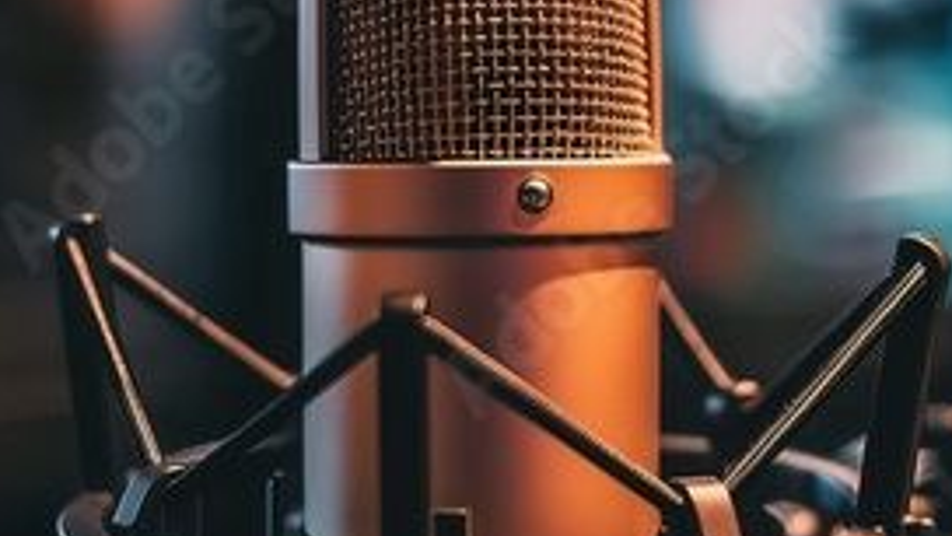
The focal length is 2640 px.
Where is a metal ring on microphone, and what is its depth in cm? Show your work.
Location: (484, 197)
Endpoints: (292, 201), (670, 197)
Size in pixels = sqrt((670 - 292)^2 + (201 - 197)^2) = 378 px
Real size: about 5.4 cm
Depth = focal length * real size / size in pixels = 2640 * 5.4 / 378 = 37.7 cm
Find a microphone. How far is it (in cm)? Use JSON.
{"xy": [484, 155], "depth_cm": 38.3}
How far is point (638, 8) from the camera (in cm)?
40.9
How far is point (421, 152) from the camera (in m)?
0.383
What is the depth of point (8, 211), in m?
0.518
